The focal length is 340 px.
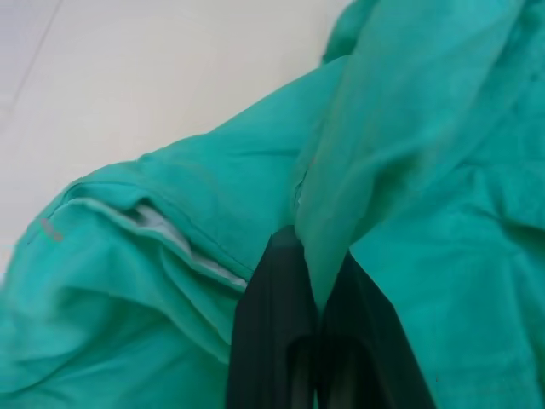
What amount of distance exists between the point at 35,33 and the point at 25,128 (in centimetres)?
11.9

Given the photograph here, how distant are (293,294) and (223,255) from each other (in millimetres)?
43

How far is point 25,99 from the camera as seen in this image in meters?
0.24

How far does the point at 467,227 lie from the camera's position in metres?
0.13

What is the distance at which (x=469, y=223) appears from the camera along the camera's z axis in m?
0.13

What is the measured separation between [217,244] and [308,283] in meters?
0.04

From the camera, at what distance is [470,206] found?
135mm

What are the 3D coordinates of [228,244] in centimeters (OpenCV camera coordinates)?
(-1.3, 1.2, 10.1)

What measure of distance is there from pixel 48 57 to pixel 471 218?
31.6cm

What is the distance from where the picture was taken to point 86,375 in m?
0.12

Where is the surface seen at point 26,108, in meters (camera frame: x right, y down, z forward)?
(-0.175, -0.070, 0.235)

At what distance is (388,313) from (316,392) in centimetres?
2.1

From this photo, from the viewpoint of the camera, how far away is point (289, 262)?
0.07 meters

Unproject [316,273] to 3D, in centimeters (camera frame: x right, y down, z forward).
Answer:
(0.9, 1.3, 6.6)

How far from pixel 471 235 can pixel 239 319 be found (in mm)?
110

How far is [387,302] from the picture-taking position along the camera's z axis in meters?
0.06

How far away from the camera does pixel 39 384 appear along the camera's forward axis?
0.376 ft

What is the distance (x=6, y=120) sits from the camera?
0.23 meters
